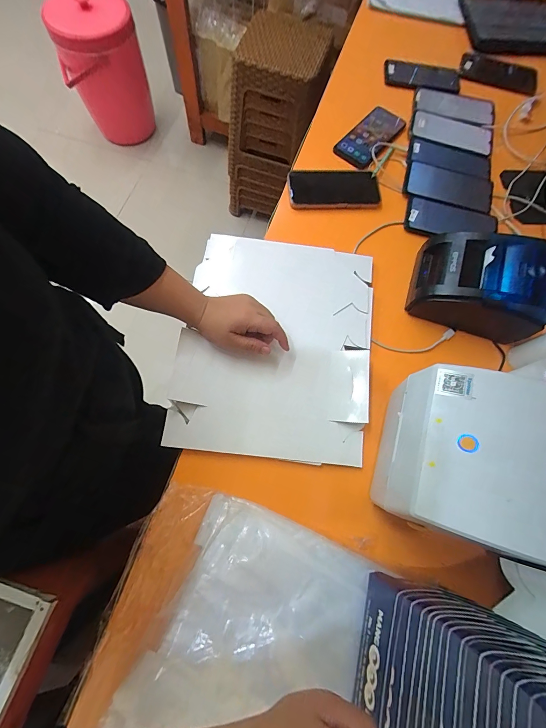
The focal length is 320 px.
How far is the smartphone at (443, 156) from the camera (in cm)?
63.4
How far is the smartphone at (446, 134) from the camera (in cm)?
65.4
